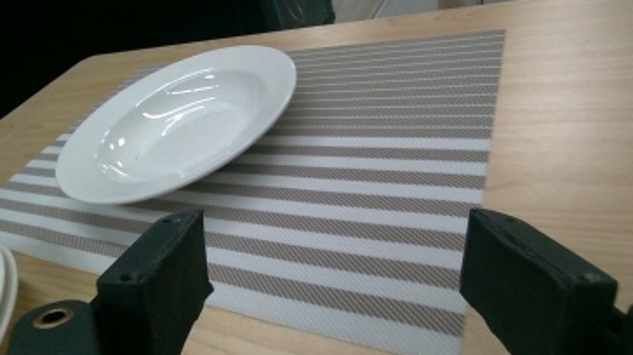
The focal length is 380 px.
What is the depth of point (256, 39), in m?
0.480
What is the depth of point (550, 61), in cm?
27.3
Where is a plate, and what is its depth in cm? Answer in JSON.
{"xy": [192, 113], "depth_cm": 36.5}
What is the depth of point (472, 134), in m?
0.246
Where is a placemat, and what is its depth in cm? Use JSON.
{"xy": [338, 204], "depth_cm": 23.9}
